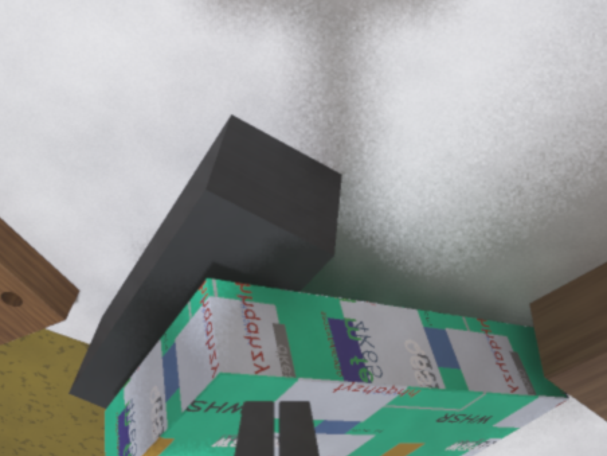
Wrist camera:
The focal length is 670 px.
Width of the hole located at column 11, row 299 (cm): 0.8 cm
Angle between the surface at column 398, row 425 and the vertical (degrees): 69°
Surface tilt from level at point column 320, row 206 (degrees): 90°
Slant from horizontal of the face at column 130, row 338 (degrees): 0°
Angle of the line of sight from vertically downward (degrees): 43°
